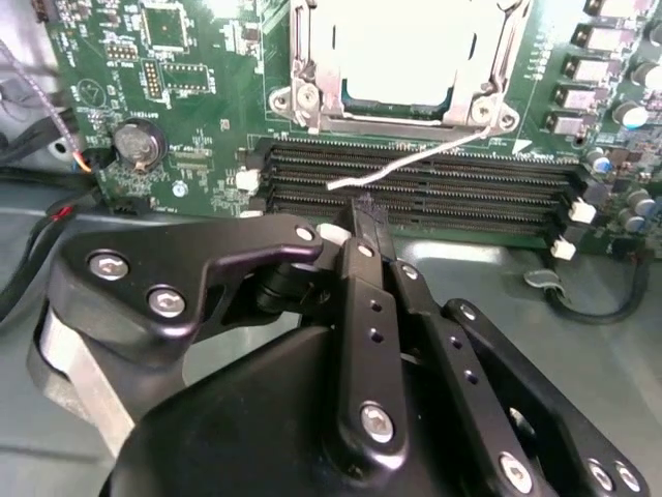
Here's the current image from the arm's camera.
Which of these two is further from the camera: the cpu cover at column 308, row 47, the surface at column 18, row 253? Probably the surface at column 18, row 253.
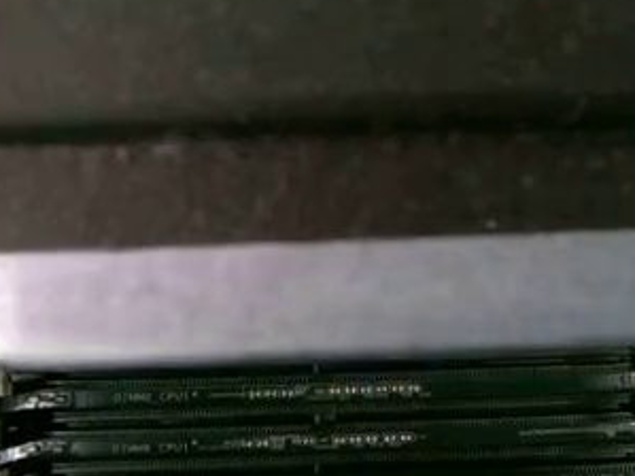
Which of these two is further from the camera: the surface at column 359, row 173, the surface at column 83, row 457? Probably the surface at column 83, row 457.
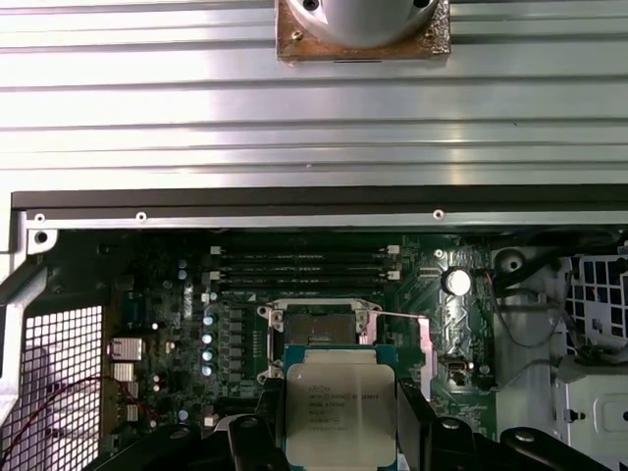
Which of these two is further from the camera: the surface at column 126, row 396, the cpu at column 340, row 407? Probably the surface at column 126, row 396.
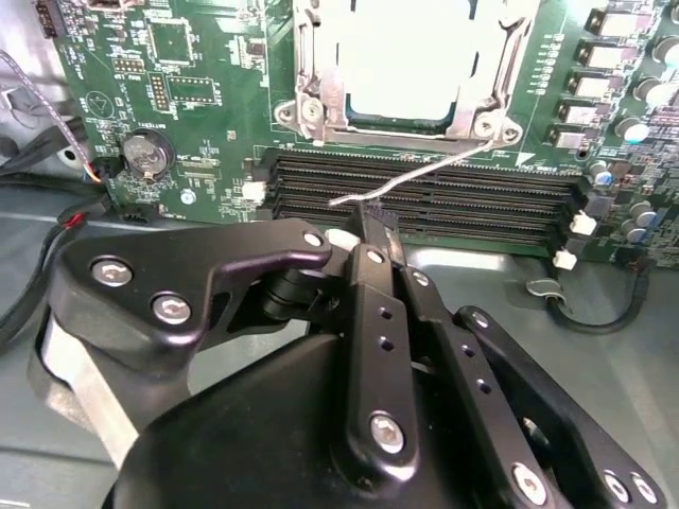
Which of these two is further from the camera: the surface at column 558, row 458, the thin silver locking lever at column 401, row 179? Probably the thin silver locking lever at column 401, row 179.
